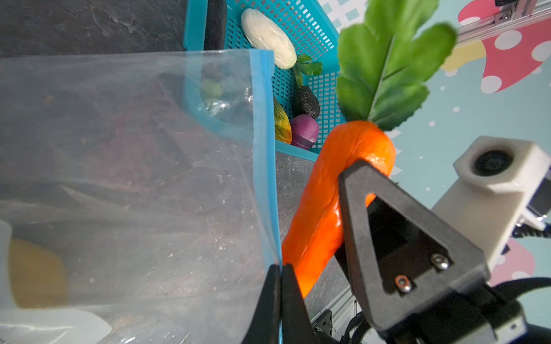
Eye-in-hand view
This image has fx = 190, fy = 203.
Of the two, the zip-top bag @ (134, 179) and pixel (411, 154), the farther is pixel (411, 154).
The estimated depth of pixel (386, 187) from the camera is 9.3 cm.
From the viewpoint, pixel (81, 127) is farther than pixel (460, 288) by approximately 9.1 cm.
Between pixel (81, 127) and the zip-top bag @ (134, 179), the distance is 6.4 cm.
A straight line from pixel (460, 288) to pixel (65, 37) would be 34.5 cm long.
